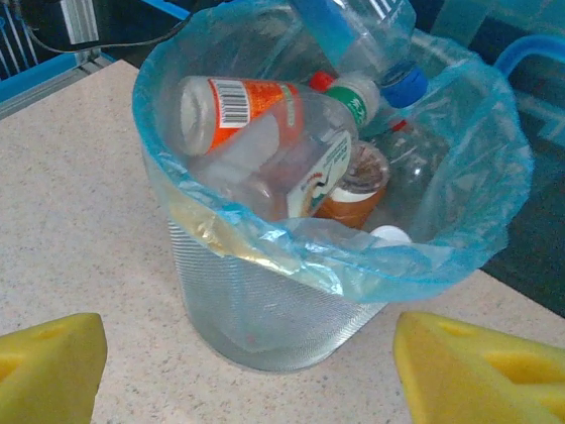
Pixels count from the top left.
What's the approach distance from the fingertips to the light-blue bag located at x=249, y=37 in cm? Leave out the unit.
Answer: 28.7
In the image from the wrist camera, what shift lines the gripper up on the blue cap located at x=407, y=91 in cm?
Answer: right 11.7, up 0.7
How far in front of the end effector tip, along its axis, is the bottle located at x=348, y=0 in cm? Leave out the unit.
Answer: 21.8
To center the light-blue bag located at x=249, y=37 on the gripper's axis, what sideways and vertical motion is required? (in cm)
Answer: right 0.2, up 3.7
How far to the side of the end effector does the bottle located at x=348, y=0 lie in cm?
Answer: right 6.7
